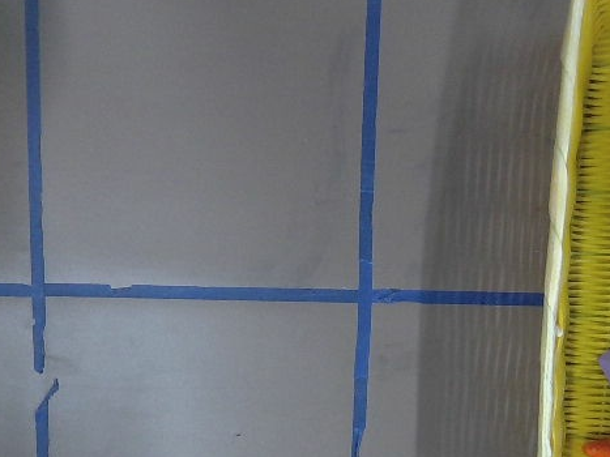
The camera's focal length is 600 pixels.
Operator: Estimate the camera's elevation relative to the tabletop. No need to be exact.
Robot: 449 millimeters
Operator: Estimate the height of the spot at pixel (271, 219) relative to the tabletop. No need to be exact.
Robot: 0 millimeters
